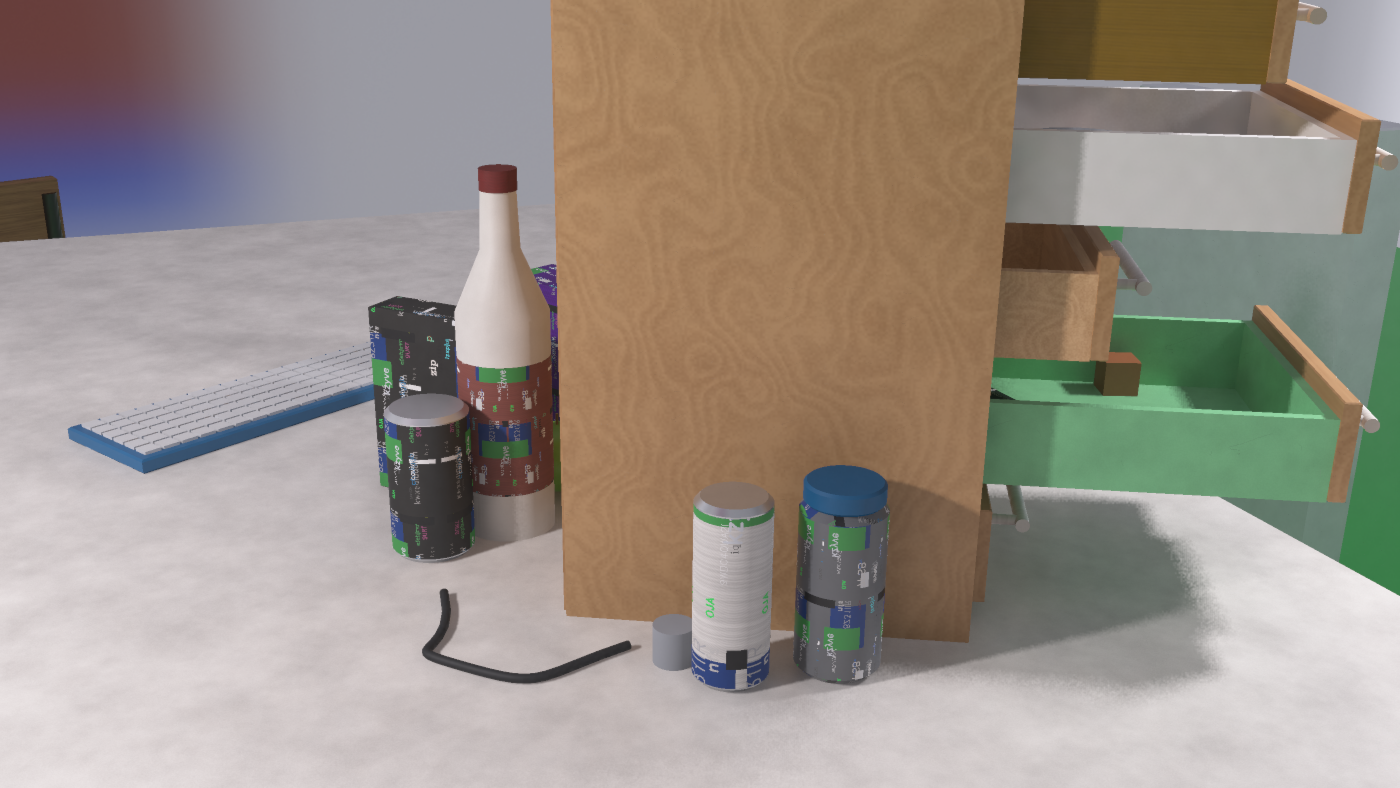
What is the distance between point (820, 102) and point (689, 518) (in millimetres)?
306

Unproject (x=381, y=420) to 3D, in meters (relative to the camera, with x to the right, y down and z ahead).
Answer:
(-0.279, 0.023, 1.237)

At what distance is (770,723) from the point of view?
2.986 ft

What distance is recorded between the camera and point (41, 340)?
5.403 ft

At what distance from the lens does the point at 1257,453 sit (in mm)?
969

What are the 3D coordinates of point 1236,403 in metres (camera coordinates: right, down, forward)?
(0.439, 0.008, 1.155)

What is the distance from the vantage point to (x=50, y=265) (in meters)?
1.967

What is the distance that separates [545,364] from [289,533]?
0.851 ft

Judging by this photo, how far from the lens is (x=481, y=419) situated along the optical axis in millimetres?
1125

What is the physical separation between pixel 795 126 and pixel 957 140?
10.3 cm

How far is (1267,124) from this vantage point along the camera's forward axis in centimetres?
106.3

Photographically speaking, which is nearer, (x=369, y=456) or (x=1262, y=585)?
(x=1262, y=585)

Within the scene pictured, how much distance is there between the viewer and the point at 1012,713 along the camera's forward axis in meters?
0.925

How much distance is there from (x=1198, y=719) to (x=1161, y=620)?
134 millimetres

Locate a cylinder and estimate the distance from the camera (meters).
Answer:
(672, 642), 0.962 meters

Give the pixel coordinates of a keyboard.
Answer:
(231, 411)

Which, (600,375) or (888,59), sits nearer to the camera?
(888,59)

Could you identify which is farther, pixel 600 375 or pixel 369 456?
pixel 369 456

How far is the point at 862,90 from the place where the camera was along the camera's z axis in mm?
890
